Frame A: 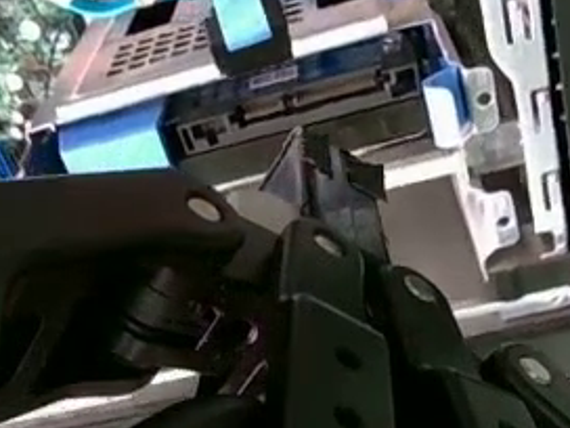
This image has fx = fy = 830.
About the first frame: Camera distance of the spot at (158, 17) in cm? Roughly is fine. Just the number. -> 27
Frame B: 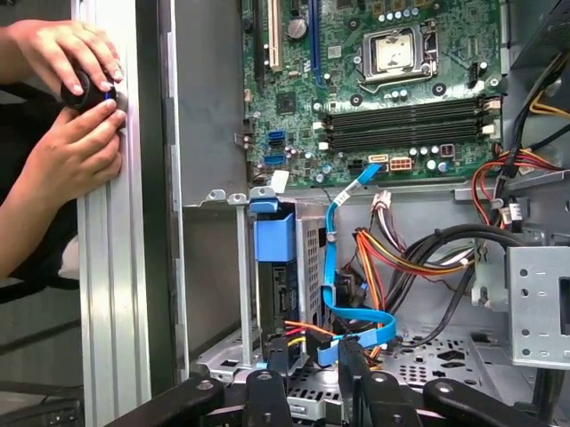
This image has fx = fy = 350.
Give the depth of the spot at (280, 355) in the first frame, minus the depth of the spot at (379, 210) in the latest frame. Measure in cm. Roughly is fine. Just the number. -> -25
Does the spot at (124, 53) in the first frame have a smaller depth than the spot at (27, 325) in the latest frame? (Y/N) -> Y
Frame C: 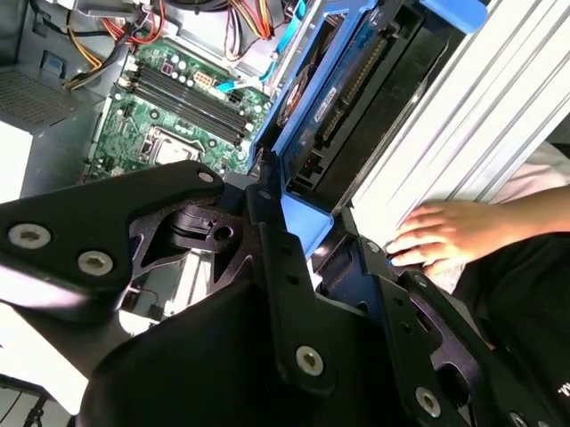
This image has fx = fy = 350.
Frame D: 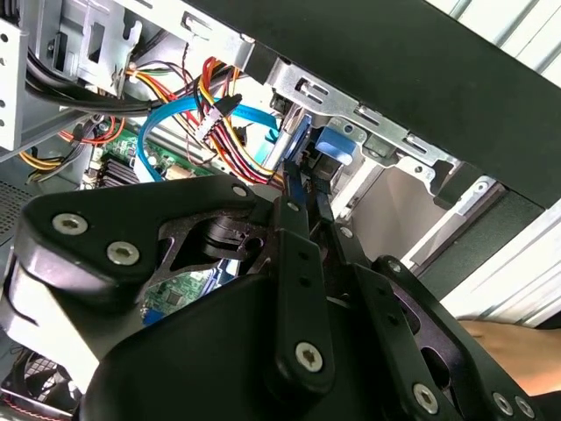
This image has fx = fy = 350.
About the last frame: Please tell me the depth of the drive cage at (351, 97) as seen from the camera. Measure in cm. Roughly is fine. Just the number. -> 13
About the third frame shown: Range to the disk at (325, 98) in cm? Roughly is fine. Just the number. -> 13
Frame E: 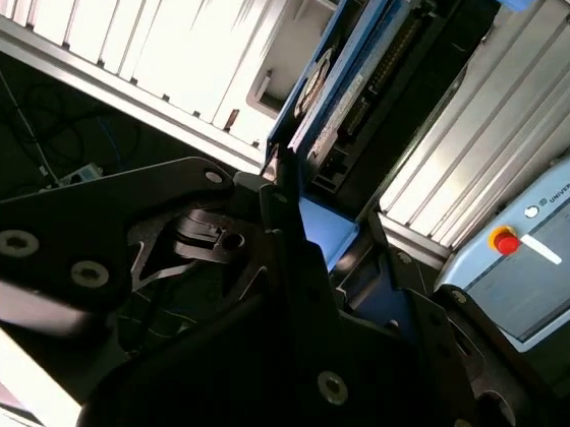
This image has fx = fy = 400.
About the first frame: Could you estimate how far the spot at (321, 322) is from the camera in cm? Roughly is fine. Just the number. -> 10
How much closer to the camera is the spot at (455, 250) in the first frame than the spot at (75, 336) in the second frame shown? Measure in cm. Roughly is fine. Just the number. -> 124
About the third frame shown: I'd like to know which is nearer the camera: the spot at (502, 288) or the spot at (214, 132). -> spot at (214, 132)
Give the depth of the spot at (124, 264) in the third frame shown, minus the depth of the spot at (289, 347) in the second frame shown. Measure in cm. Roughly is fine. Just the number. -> -16
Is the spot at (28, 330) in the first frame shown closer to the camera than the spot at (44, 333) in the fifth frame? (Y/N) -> N
